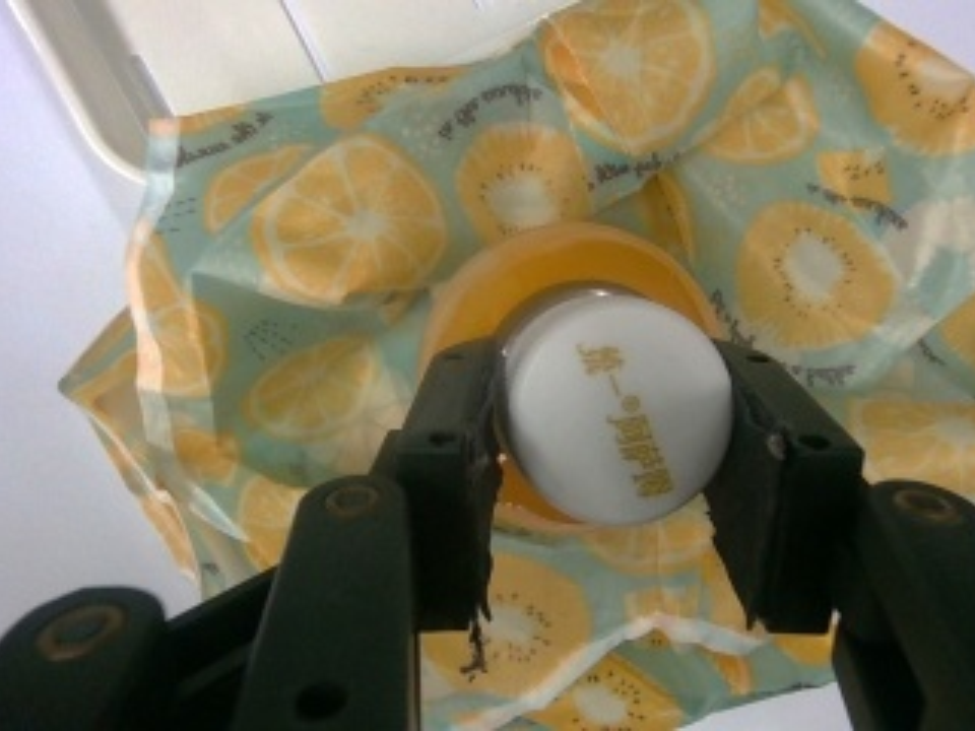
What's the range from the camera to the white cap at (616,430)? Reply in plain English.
Somewhere near 0.092 m.
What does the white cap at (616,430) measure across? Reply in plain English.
0.031 m
